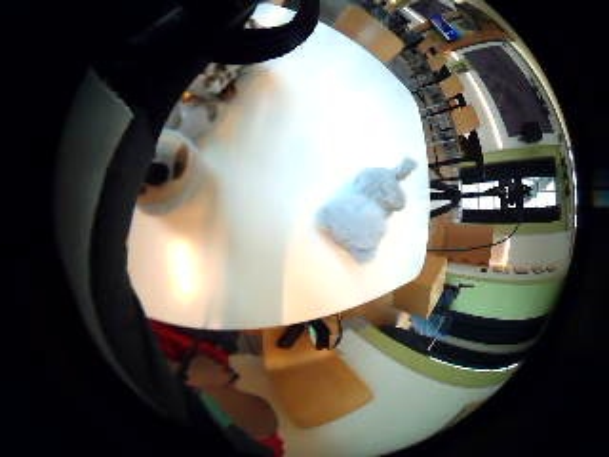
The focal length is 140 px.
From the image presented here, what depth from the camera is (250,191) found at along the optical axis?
6.94 inches

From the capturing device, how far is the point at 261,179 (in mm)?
180

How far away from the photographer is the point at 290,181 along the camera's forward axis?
0.19m

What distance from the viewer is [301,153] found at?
0.20 m

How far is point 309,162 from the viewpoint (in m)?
0.20

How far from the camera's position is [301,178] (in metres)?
0.20
